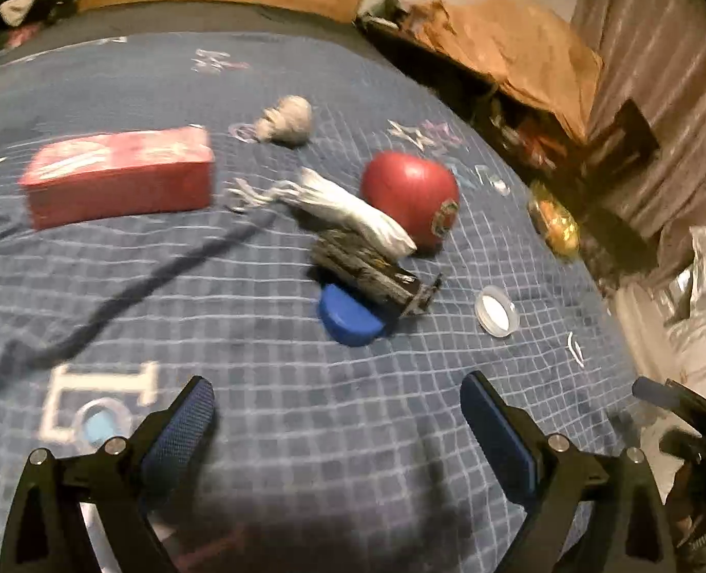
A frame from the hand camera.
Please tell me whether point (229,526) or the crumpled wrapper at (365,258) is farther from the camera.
the crumpled wrapper at (365,258)
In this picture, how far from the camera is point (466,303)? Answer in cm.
21.8 cm
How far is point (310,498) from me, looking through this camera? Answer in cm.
10.8 cm
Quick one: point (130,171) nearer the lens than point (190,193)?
yes
